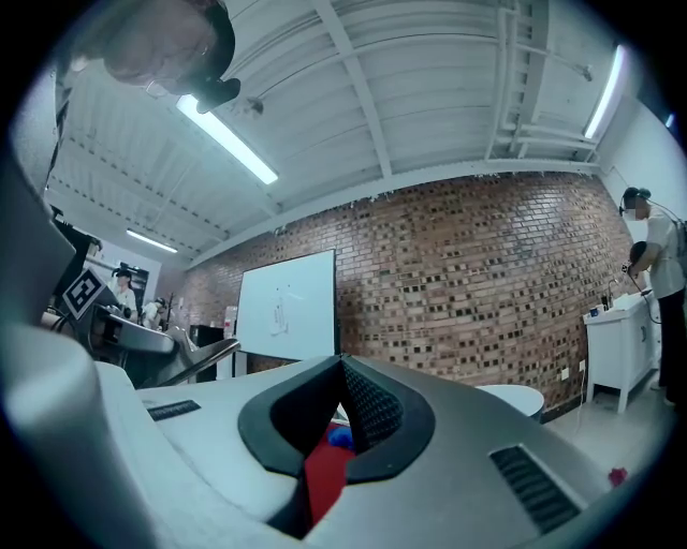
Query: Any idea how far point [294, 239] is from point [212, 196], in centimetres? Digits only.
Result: 181
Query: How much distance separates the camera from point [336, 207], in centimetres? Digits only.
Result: 205
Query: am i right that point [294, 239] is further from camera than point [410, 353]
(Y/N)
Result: Y
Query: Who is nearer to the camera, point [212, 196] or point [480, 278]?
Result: point [480, 278]
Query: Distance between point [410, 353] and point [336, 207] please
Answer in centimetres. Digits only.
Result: 187
